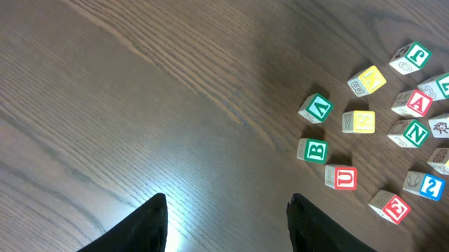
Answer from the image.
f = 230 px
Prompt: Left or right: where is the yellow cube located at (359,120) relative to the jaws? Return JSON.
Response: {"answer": "right"}

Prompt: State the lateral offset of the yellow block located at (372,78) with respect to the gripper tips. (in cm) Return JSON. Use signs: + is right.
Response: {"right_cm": 20.3}

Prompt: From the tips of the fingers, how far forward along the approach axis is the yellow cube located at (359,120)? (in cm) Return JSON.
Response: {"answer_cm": 21.2}

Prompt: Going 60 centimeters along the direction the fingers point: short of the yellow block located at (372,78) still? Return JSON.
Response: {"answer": false}

